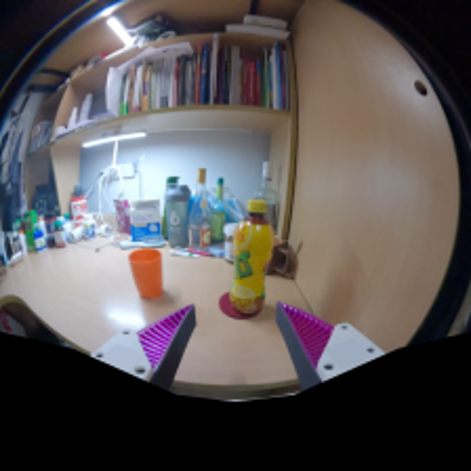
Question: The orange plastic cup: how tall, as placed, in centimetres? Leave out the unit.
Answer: 9.4

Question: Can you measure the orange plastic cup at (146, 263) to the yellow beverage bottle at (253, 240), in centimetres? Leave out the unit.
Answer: 20.9

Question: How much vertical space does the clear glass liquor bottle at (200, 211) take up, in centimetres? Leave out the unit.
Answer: 25.3

